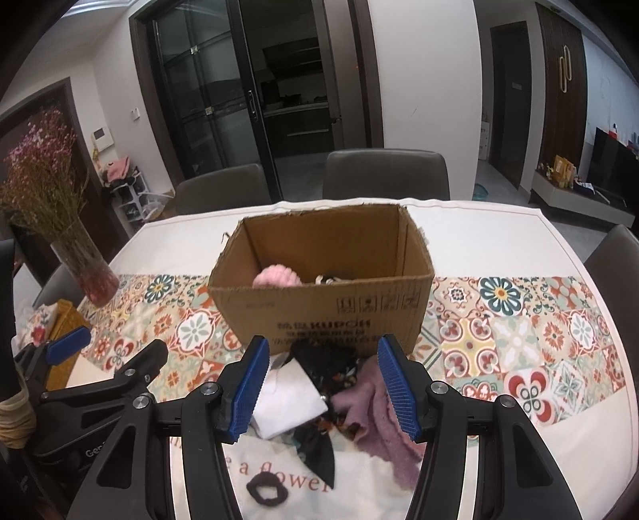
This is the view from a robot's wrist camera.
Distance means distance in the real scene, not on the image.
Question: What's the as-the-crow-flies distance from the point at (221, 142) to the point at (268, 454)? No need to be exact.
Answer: 181 cm

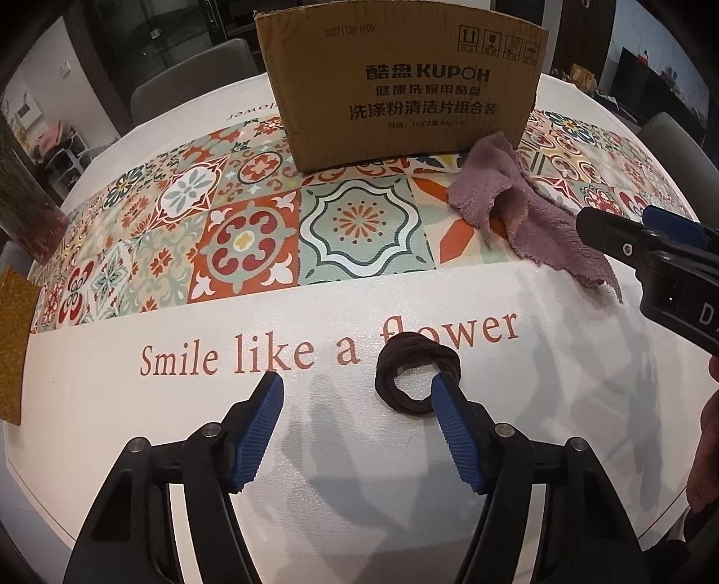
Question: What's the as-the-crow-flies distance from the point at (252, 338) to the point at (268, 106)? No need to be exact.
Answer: 37 cm

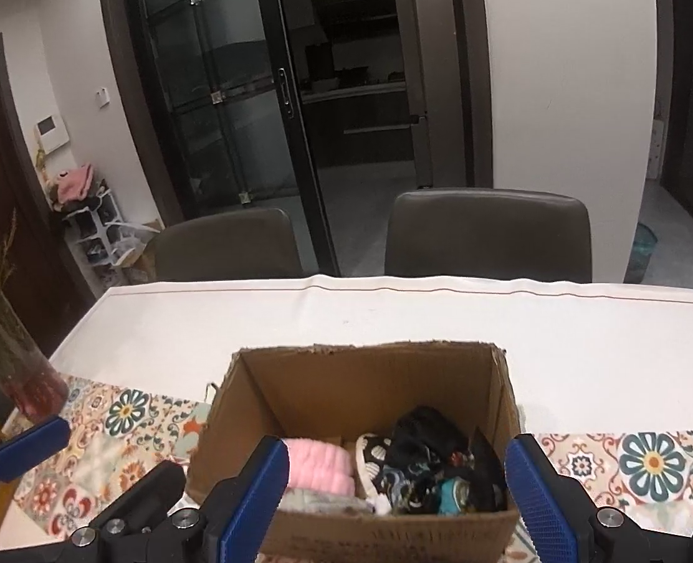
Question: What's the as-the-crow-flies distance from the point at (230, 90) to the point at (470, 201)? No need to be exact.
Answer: 132 cm

